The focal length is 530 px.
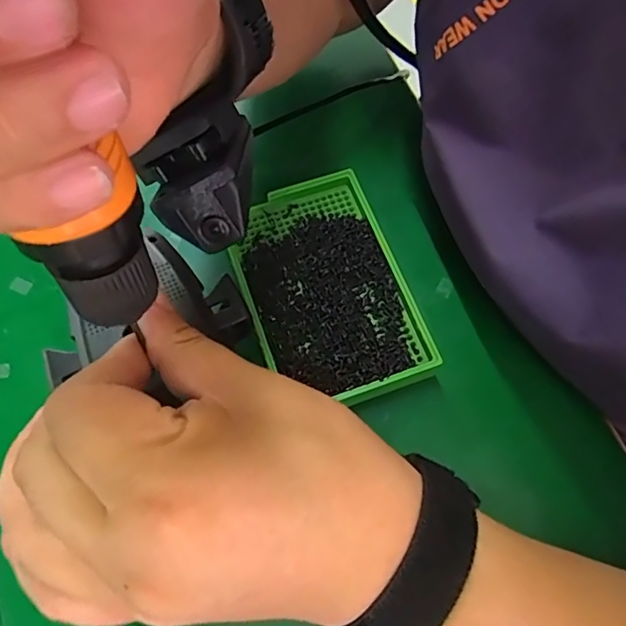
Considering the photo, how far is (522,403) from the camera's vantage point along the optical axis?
356mm

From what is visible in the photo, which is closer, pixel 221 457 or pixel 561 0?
pixel 221 457

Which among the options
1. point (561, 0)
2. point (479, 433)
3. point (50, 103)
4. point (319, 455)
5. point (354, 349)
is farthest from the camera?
point (479, 433)

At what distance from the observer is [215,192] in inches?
7.22

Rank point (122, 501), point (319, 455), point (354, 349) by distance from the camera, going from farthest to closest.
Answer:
1. point (354, 349)
2. point (319, 455)
3. point (122, 501)

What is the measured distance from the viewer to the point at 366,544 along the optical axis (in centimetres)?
16.0

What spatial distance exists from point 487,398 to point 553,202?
15.6 centimetres

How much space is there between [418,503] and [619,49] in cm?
19.7

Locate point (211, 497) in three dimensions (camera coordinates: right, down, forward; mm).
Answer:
(-27, 48, 139)

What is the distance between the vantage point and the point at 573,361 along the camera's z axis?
256 millimetres

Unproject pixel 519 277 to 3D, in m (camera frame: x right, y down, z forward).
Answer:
(0.103, -0.018, 0.266)

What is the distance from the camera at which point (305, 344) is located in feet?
0.98

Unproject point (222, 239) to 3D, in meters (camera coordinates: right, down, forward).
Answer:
(-0.033, -0.027, 0.194)

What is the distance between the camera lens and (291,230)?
328 millimetres

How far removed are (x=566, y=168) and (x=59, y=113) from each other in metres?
0.22

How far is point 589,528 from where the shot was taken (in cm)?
30.1

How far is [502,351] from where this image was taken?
1.228 ft

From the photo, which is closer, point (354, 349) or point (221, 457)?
point (221, 457)

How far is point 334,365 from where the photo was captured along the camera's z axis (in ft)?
0.96

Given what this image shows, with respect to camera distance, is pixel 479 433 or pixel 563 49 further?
pixel 479 433

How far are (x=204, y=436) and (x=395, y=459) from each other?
2.66 inches

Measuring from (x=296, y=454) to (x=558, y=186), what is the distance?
7.20 inches

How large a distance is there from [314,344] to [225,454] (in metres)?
0.16
